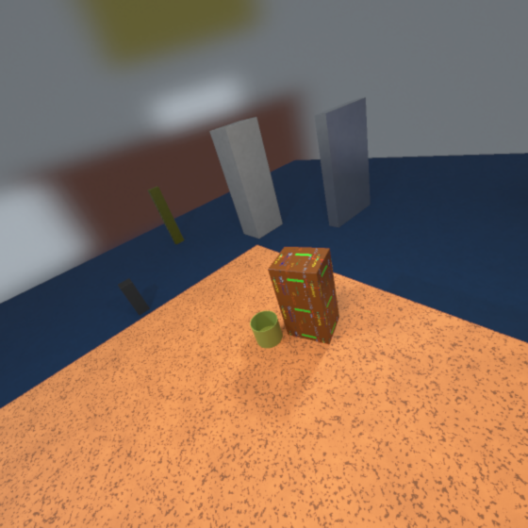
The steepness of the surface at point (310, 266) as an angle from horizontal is 0°.
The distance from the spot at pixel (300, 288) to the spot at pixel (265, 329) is 0.209 m.
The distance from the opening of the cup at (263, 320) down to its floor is 0.056 m.
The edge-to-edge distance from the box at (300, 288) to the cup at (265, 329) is 0.013 m.
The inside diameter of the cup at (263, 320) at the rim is 0.068 m.
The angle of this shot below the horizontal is 31°.
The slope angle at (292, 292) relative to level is 90°.
